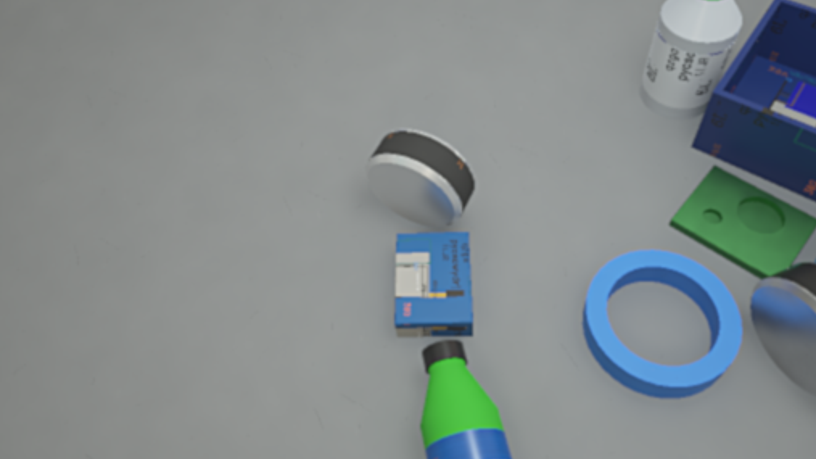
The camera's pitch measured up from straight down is 32 degrees.
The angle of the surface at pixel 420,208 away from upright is 0 degrees.
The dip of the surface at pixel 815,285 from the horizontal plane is 23 degrees.
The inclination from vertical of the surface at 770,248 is 90 degrees.
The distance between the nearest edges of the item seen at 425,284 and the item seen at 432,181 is 0.8cm.
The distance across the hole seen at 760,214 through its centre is 3.5cm.
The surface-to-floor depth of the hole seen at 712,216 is 0.5cm.
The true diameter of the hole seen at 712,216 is 1.4cm.
